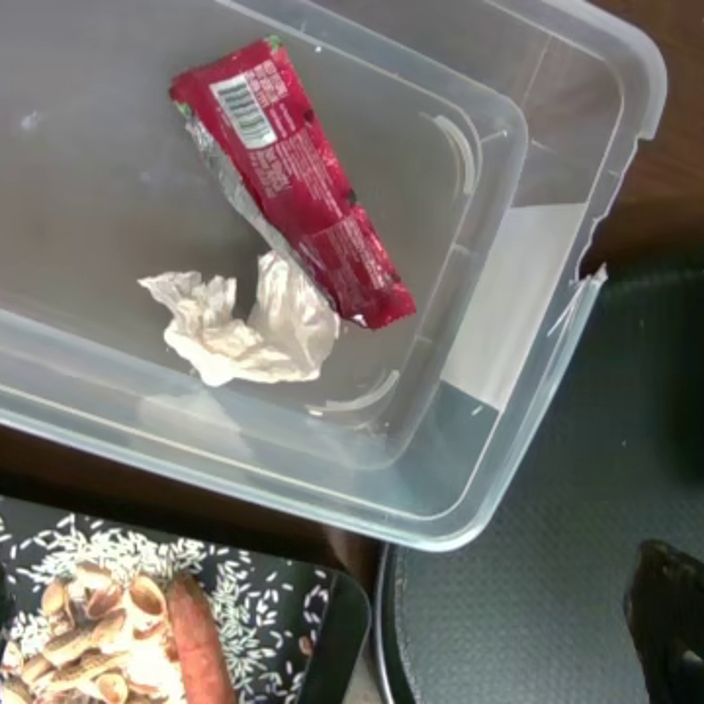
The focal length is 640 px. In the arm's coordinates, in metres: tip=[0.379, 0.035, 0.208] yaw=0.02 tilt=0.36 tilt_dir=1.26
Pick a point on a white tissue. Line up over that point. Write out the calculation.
White tissue: at (268, 351)
Going straight down, the gripper lands at: (272, 382)
Error right in the image ≈ -0.001 m
Error up in the image ≈ 0.013 m
Image right, in the arm's axes = (cos(yaw), sin(yaw)) = (cos(0.02), sin(0.02)) = (1.000, 0.020)
Image up, in the arm's axes = (-sin(yaw), cos(yaw)) = (-0.020, 1.000)
Move = error right × image right + error up × image up = -0.001 × (1.000, 0.020) + 0.013 × (-0.020, 1.000) = (-0.001, 0.013) m
New position = tip + move = (0.379, 0.035) + (-0.001, 0.013) = (0.378, 0.048) m
Distance to move = √((-0.001)² + 0.013²) = 0.013 m
Already lined up (within 0.02 m)? 0.013 < 0.02, so yes
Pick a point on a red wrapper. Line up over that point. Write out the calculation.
Red wrapper: at (268, 153)
Going straight down, the gripper lands at: (272, 382)
Error right in the image ≈ -0.001 m
Error up in the image ≈ 0.097 m
Image right, in the arm's axes = (cos(yaw), sin(yaw)) = (cos(0.02), sin(0.02)) = (1.000, 0.020)
Image up, in the arm's axes = (-sin(yaw), cos(yaw)) = (-0.020, 1.000)
Move = error right × image right + error up × image up = -0.001 × (1.000, 0.020) + 0.097 × (-0.020, 1.000) = (-0.003, 0.097) m
New position = tip + move = (0.379, 0.035) + (-0.003, 0.097) = (0.376, 0.132) m
Distance to move = √((-0.003)² + 0.097²) = 0.097 m
Already lined up (within 0.02 m)? 0.097 ≥ 0.02, so no
